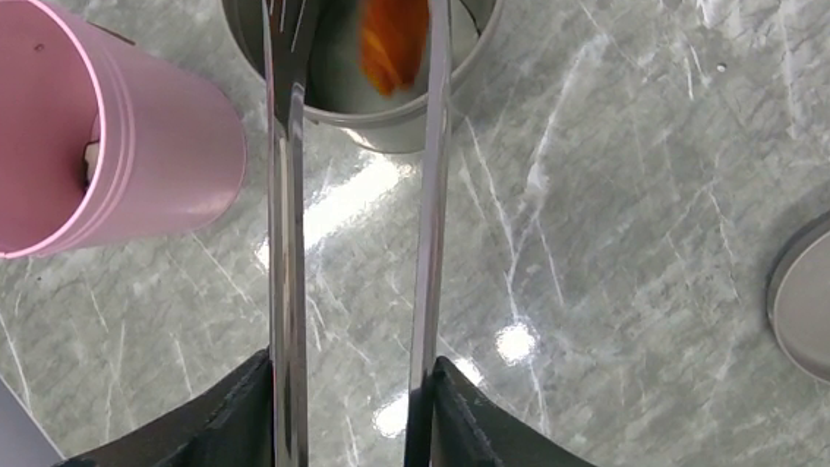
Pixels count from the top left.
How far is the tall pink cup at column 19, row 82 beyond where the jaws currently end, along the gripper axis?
I'd say 18.6 cm.
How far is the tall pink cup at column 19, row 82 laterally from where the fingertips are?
Estimate: 17.9 cm to the left.
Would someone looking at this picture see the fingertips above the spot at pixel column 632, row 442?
Yes.
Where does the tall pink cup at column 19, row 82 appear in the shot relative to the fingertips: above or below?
The tall pink cup at column 19, row 82 appears above the fingertips in the shot.
